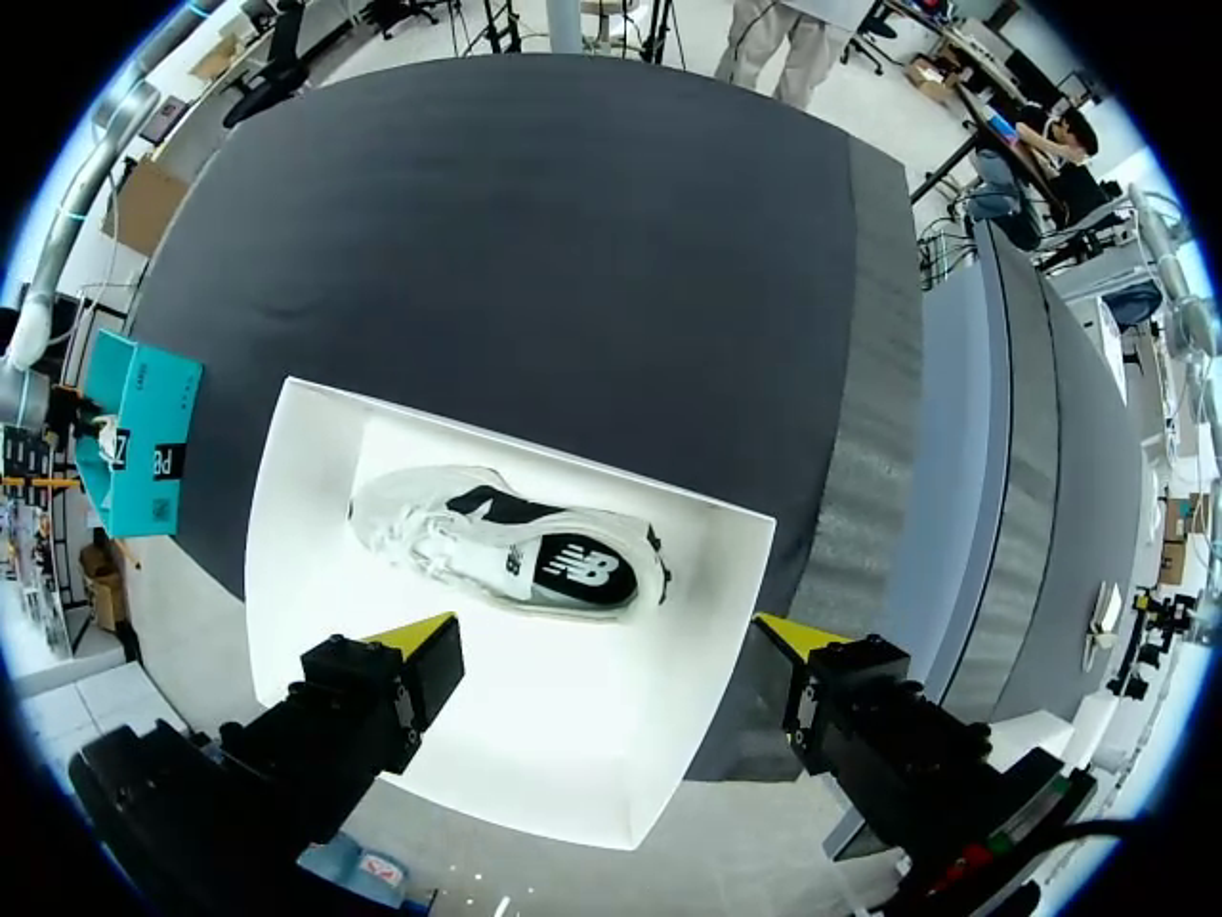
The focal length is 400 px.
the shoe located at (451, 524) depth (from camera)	29.0cm
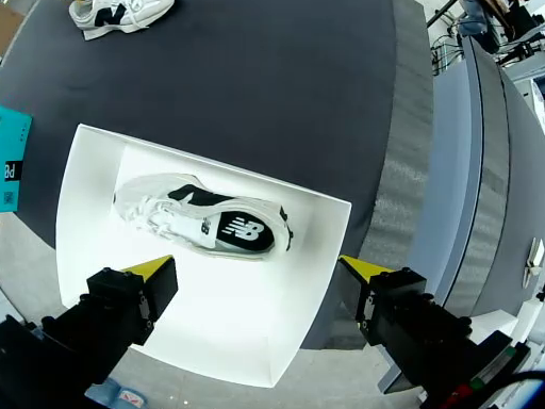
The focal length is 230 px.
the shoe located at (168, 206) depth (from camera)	29.0cm
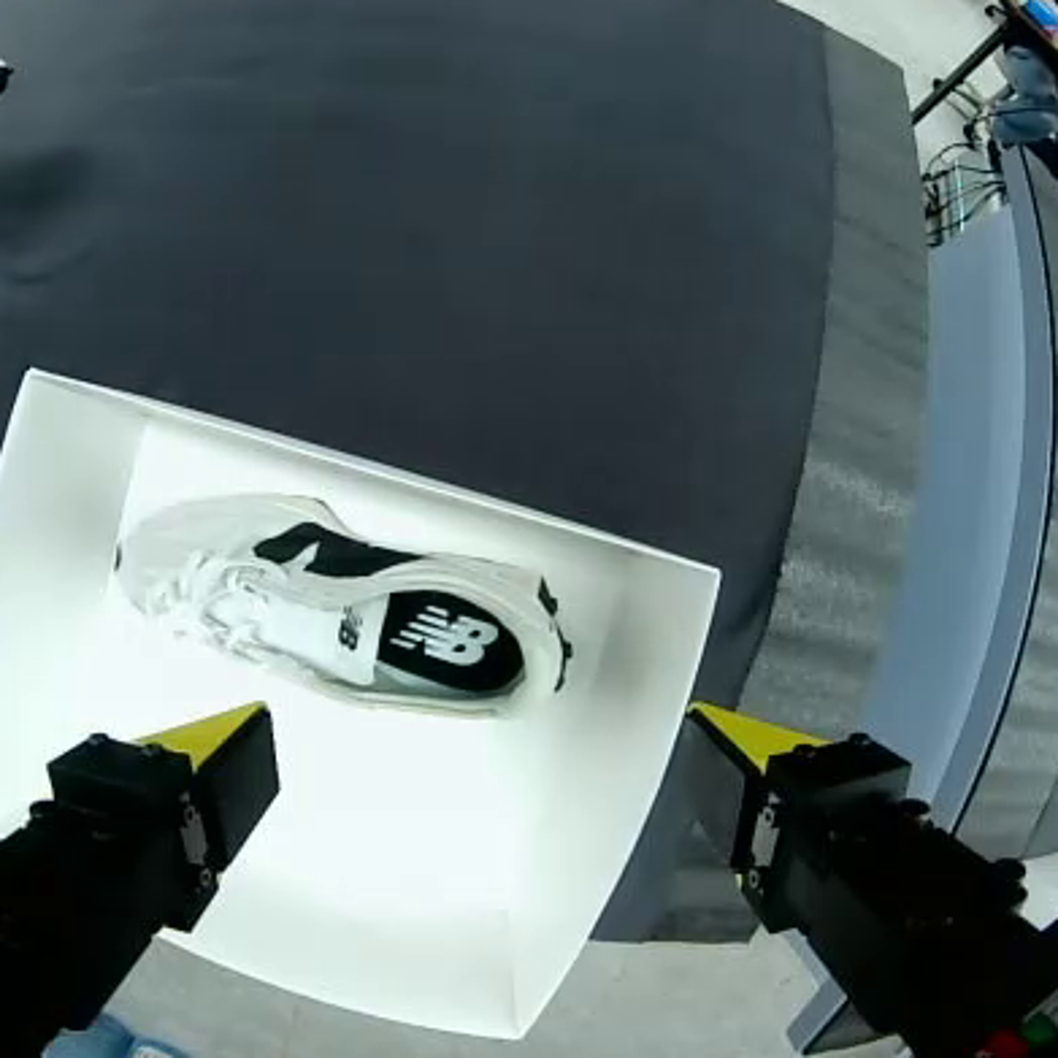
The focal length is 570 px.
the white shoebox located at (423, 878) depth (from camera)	36.2cm
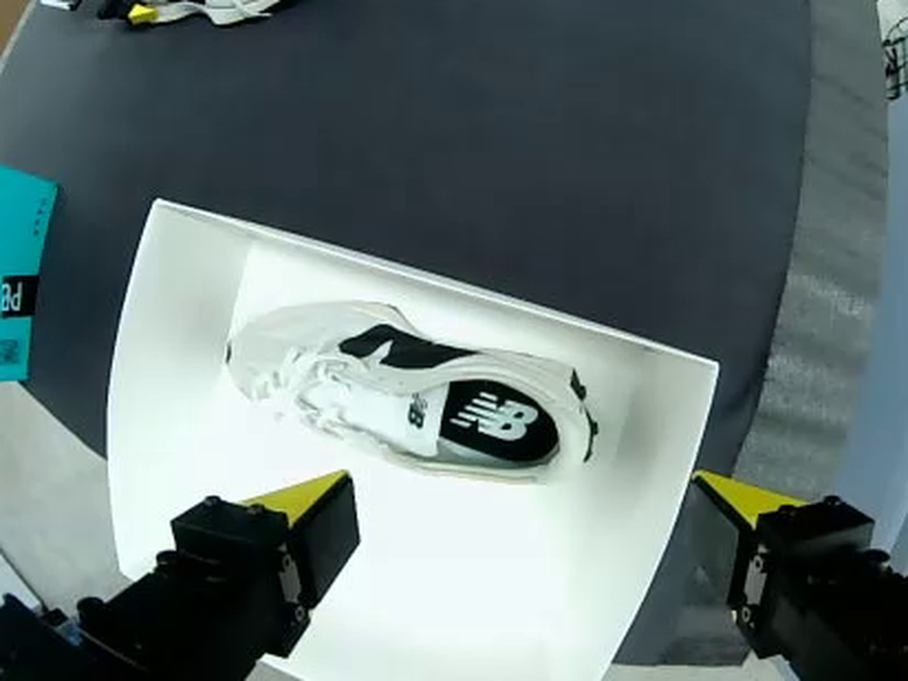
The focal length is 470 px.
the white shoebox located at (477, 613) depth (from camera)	36.2cm
